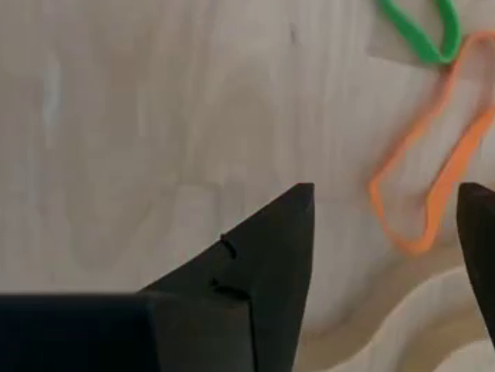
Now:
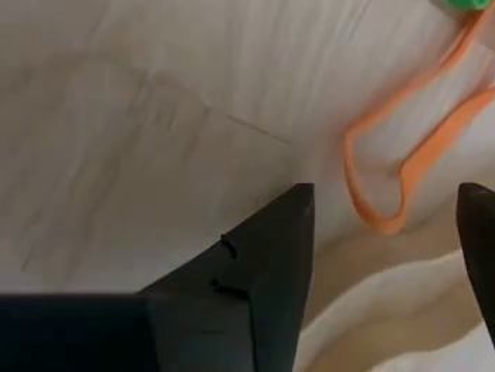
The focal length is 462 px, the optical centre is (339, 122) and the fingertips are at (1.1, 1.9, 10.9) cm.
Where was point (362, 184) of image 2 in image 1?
[391, 218]
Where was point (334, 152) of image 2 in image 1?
[366, 200]
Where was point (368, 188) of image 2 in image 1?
[397, 220]
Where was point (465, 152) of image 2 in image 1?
[488, 161]
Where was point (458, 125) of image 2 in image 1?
[470, 146]
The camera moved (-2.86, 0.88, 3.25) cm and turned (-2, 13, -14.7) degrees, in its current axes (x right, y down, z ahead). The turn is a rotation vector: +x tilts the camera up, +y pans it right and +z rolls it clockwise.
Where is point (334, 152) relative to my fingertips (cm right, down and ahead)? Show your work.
Match in image 1: (366, 200)
Lens distortion: small
With the camera's turn undone = (366, 200) rotated by (2, -13, 14.7) degrees = (243, 176)
Disparity in x = 243 - 334 = -91 px
Pixels from centre = 243 - 339 = -96 px
Depth = (focal length * move right - pixels from centre * move ahead) / disparity = (462 * (-2.86) - (-96) * 3.25) / (-91) = (-1321.32 - (-312)) / (-91) = -1009.32 / (-91) = 11.1 cm
Right of the camera = (x - centre x) * depth / focal length = (334 - 339) * 11.1 / 462 = -0.1 cm
Down from the camera = (y - centre y) * depth / focal length = (152 - 122) * 11.1 / 462 = 0.7 cm
From the fingertips = (right, down, depth) - fingertips = (-0.1, 0.7, 11.1) - (1.1, 1.9, 10.9) = (-1.2, -1.2, 0.2) cm
Between the fingers? maybe
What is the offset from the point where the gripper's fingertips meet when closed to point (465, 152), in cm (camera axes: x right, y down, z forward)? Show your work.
Match in image 1: (488, 161)
Lens distortion: small
With the camera's turn undone = (488, 161) rotated by (2, -13, 14.7) degrees = (367, 165)
Disparity in x = 367 - 465 = -98 px
Pixels from centre = 367 - 339 = 28 px
Depth = (focal length * move right - pixels from centre * move ahead) / disparity = (462 * (-2.86) - 28 * 3.25) / (-98) = (-1321.32 - 91) / (-98) = -1412.32 / (-98) = 14.4 cm
Right of the camera = (x - centre x) * depth / focal length = (465 - 339) * 14.4 / 462 = 3.9 cm
Down from the camera = (y - centre y) * depth / focal length = (152 - 122) * 14.4 / 462 = 0.9 cm
From the fingertips = (right, down, depth) - fingertips = (3.9, 0.9, 14.4) - (1.1, 1.9, 10.9) = (2.8, -1.0, 3.5) cm
Between the fingers? no
